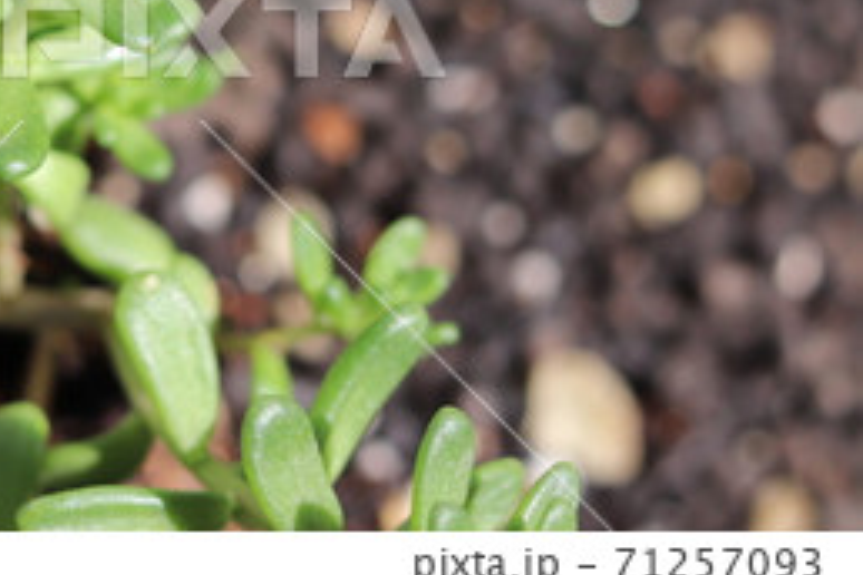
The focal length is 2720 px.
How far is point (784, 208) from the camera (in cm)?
23.9
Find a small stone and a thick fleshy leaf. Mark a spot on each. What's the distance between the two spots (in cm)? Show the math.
Small stone: pixel (587, 416), depth ≈ 22.7 cm
Thick fleshy leaf: pixel (125, 509), depth ≈ 16.9 cm
Gap across the image ≈ 3.9 cm
Depth gap = 22.7 - 16.9 = 5.8 cm
Total distance = √(gap across the image² + depth gap²) = √(3.9² + 5.8²) = 7.0 cm
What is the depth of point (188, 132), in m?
0.224
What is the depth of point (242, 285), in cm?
22.2
